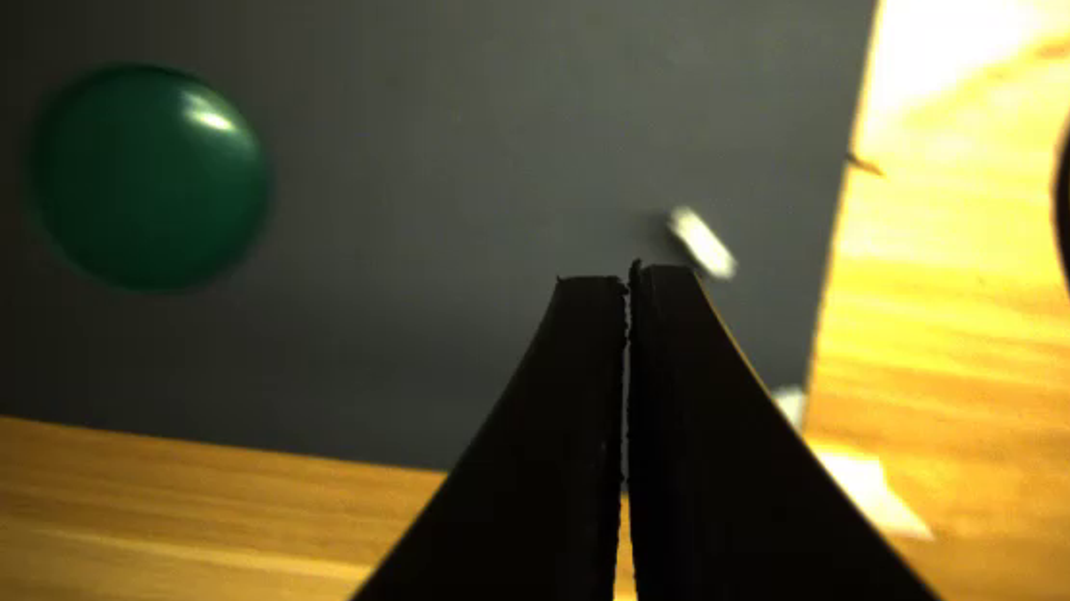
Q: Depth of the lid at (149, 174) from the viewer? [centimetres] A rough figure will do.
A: About 34 centimetres from the camera.
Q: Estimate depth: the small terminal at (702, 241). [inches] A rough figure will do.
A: That's 14 inches.
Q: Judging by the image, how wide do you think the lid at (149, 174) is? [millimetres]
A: Around 65 millimetres, I'd say.
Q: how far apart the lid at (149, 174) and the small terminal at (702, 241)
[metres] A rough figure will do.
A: It comes to 0.17 metres.
